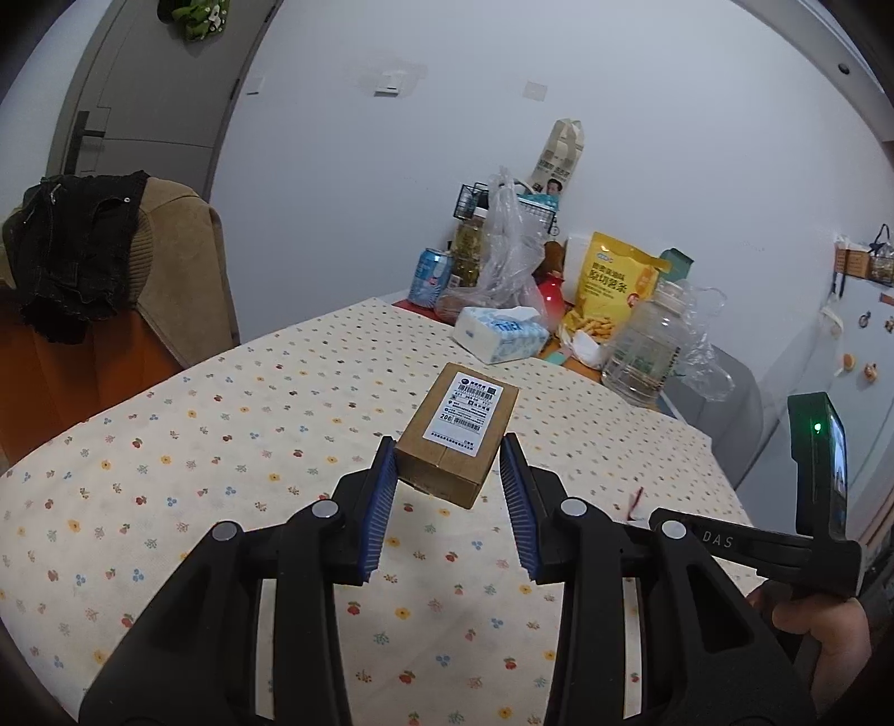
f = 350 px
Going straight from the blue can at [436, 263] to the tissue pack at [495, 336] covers 0.231 m.
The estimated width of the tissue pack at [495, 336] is 0.078 m.
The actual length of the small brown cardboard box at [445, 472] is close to 0.049 m.
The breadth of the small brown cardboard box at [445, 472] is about 0.031 m.
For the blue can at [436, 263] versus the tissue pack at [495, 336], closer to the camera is the tissue pack.
